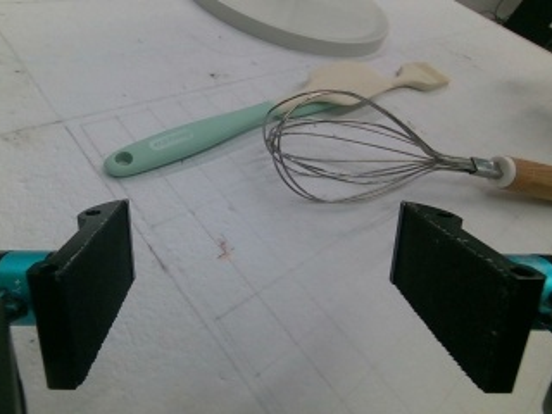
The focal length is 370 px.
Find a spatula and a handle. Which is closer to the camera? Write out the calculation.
Spatula: pixel (175, 144), depth ≈ 18.2 cm
Handle: pixel (551, 183), depth ≈ 22.6 cm
Compare the depths: 18.2 < 22.6
Closer to the camera: spatula
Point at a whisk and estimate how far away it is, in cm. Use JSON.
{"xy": [382, 156], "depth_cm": 23.3}
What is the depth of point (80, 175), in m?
0.166
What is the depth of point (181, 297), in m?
0.139
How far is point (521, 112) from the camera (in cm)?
33.0
